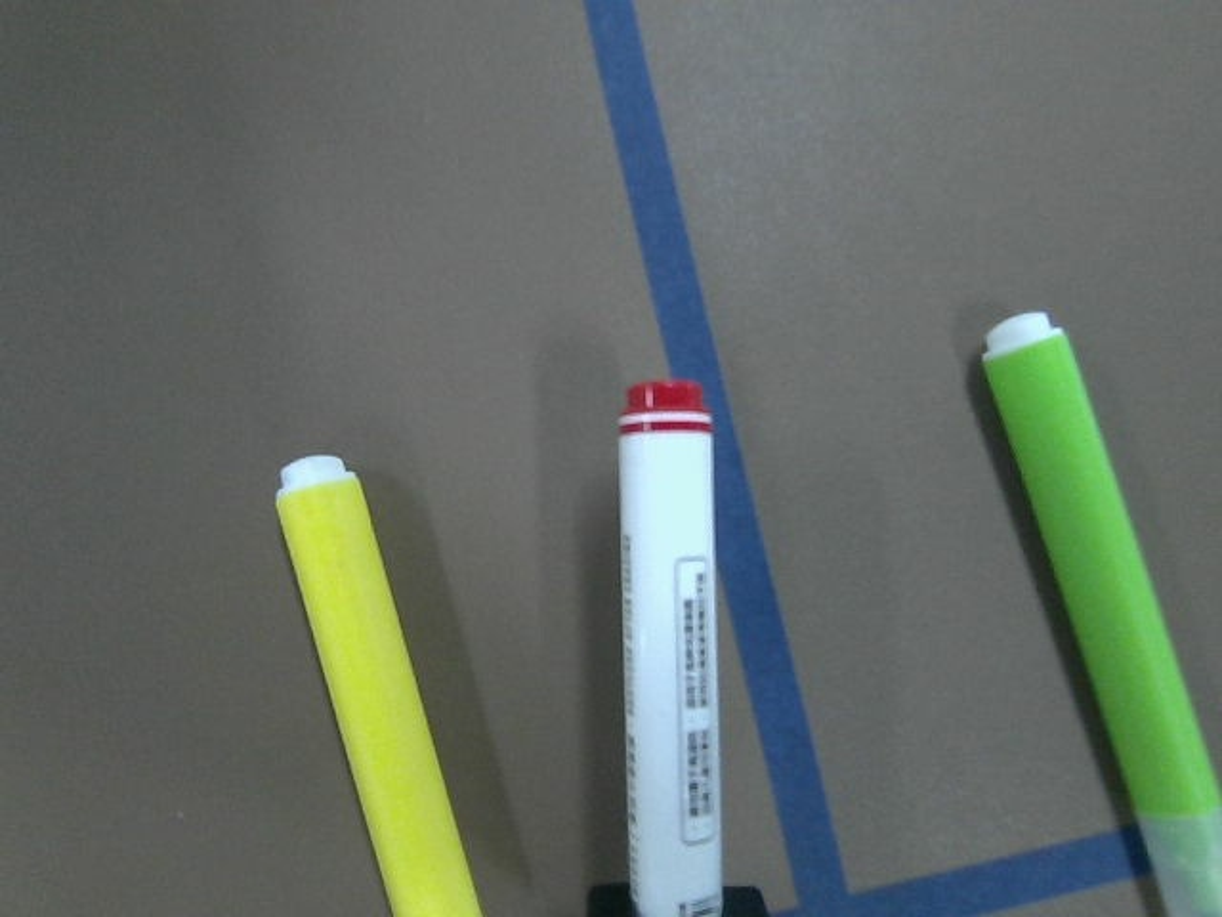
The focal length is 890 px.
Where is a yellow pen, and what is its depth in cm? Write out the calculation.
Location: (319, 501)
Opposite edges: (333, 703), (416, 680)
Span in the image = √((416 − 333)² + (703 − 680)²) = 86 px
Physical span ≈ 1.8 cm
Depth = focal length × physical span ÷ span in the image = 890 × 1.8 ÷ 86 = 18.6 cm
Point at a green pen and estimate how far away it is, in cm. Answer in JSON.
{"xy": [1033, 373], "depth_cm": 18.6}
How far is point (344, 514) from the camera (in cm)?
18.6
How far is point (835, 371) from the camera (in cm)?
20.3
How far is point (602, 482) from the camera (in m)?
0.199
